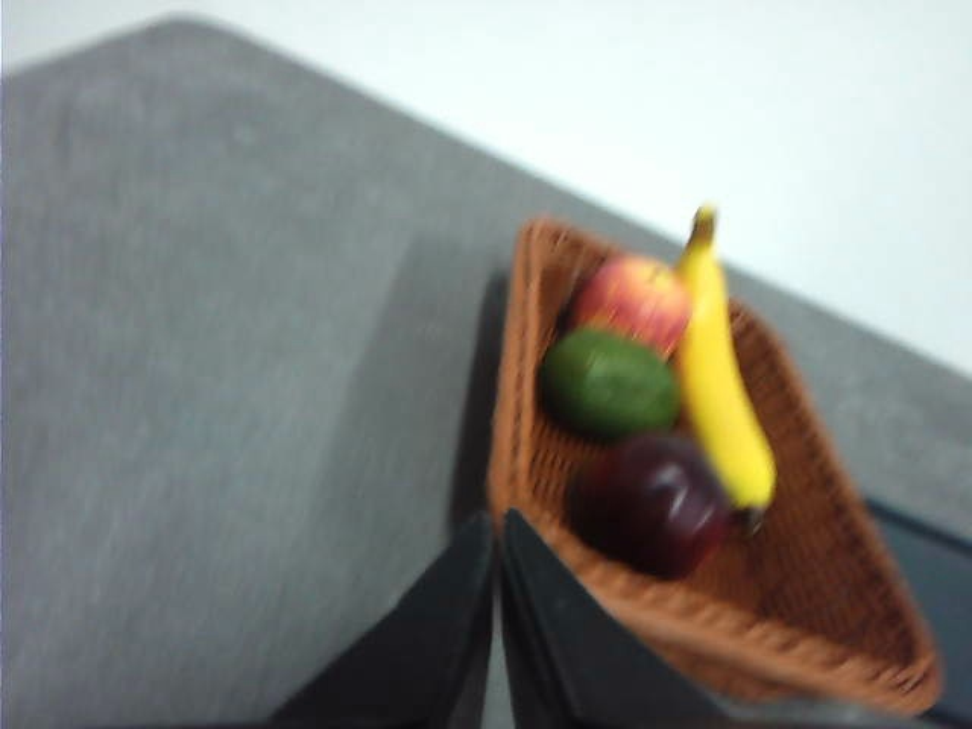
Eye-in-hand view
Pushing it toward the image centre, which direction does the red apple go: left or right? Left
Right or left: which direction should I push the banana to widen its gap from the photo's centre line? Right
In top-left-origin pixel coordinates, is the y of the red apple minus the y of the plum negative or positive? Negative
